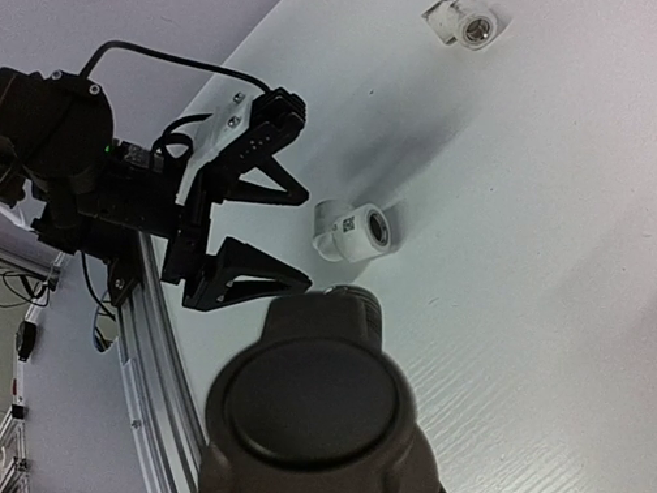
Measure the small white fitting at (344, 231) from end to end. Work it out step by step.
Physical size ≈ 5.6 cm
Opposite edges: (314, 231), (390, 231)
Apparent size = 390 - 314 = 76 px
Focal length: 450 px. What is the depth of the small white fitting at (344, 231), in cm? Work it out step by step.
Depth = focal length · physical size / apparent size = 450 · 5.6 / 76 = 33.2 cm
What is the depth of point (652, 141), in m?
0.237
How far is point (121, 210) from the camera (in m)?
0.268
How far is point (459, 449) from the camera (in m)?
0.242
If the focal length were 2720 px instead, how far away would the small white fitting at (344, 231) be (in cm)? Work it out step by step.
Depth = focal length · physical size / apparent size = 2720 · 5.6 / 76 = 200.4 cm
